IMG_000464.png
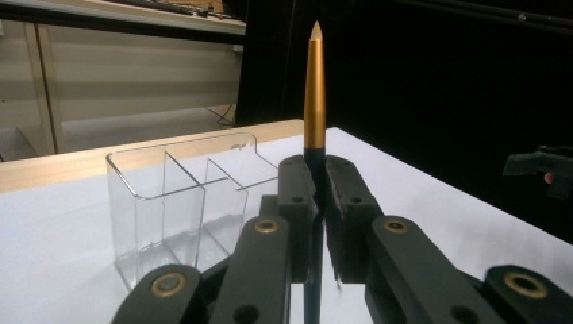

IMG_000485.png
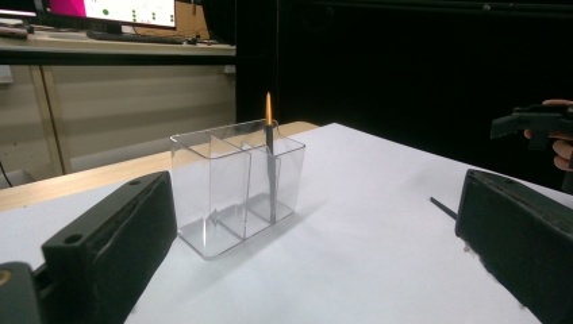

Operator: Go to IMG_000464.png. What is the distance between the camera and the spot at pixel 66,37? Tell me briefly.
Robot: 1.15 meters, roughly.
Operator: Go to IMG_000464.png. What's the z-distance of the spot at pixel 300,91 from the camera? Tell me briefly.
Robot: 1.58 meters, roughly.
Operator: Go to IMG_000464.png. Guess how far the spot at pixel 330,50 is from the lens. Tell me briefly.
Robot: 1.44 meters from the camera.
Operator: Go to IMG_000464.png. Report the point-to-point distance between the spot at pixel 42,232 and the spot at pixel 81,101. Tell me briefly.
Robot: It comes to 1.31 meters.
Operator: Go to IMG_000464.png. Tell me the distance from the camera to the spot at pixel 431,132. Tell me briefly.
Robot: Somewhere near 1.17 meters.
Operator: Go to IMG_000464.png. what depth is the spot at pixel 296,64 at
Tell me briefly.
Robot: About 1.49 meters from the camera.
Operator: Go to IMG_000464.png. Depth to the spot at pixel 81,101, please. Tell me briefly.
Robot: Looks like 1.30 meters.
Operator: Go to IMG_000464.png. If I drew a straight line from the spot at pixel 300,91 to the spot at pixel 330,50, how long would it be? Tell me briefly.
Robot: Close to 0.26 meters.
